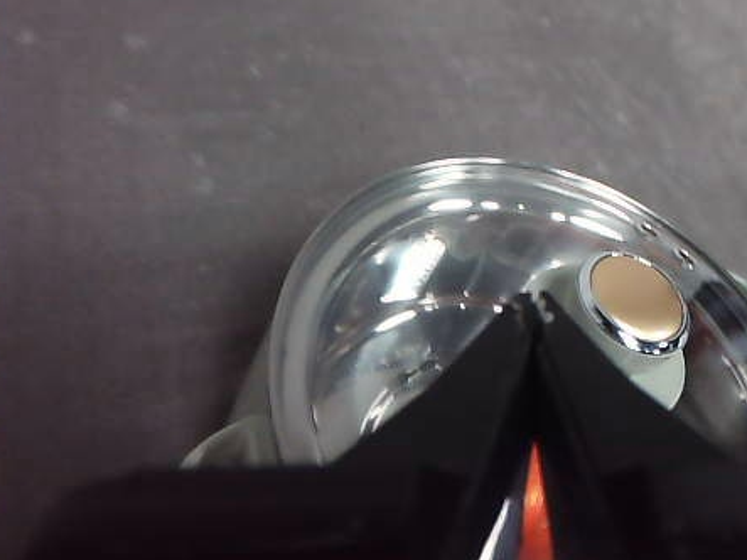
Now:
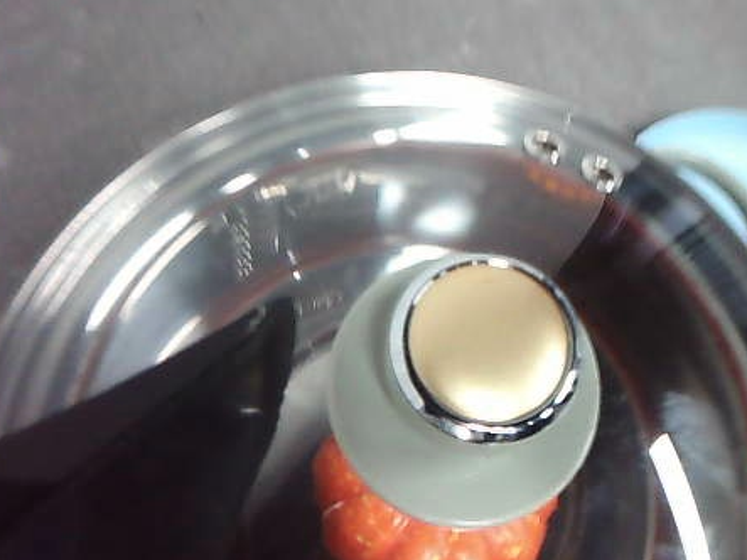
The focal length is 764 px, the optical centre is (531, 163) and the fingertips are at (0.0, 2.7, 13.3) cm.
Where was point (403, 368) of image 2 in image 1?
[589, 299]
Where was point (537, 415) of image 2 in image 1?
[669, 343]
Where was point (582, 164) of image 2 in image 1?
[673, 248]
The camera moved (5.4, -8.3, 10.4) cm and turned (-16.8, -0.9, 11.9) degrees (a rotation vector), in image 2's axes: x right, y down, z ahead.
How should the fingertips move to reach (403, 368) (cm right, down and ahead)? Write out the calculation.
In image 1: (589, 299)
Lens distortion: small
With the camera's turn undone = (589, 299) rotated by (16.8, 0.9, -11.9) degrees = (604, 59)
Parallax in y = 59 - 368 = -309 px
Pixels from centre = 59 - 163 = -104 px
Depth = (focal length · move down - pixels from centre · move ahead) / parallax = (764 · (-8.3) - (-104) · 10.4) / (-309) = (-6341.2 - (-1081.6)) / (-309) = -5259.6 / (-309) = 17.0 cm
Right of the camera = (x - centre x) · depth / focal length = (403 - 531) · 17.0 / 764 = -2.8 cm
Down from the camera = (y - centre y) · depth / focal length = (368 - 163) · 17.0 / 764 = 4.6 cm
Offset = (right, down, depth) - fingertips = (-2.8, 4.6, 17.0) - (0.0, 2.7, 13.3) = (-2.8, 1.9, 3.7) cm
Would closing now pinch that exact spot? no
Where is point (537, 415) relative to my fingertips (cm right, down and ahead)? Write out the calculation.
In image 1: (669, 343)
Lens distortion: small
With the camera's turn undone = (669, 343) rotated by (16.8, 0.9, -11.9) degrees = (689, 85)
Parallax in y = 85 - 415 = -330 px
Pixels from centre = 85 - 163 = -78 px
Depth = (focal length · move down - pixels from centre · move ahead) / parallax = (764 · (-8.3) - (-78) · 10.4) / (-330) = (-6341.2 - (-811.2)) / (-330) = -5530 / (-330) = 16.8 cm
Right of the camera = (x - centre x) · depth / focal length = (537 - 531) · 16.8 / 764 = 0.1 cm
Down from the camera = (y - centre y) · depth / focal length = (415 - 163) · 16.8 / 764 = 5.5 cm
Offset = (right, down, depth) - fingertips = (0.1, 5.5, 16.8) - (0.0, 2.7, 13.3) = (0.1, 2.8, 3.5) cm
Would closing now pinch that exact spot? no
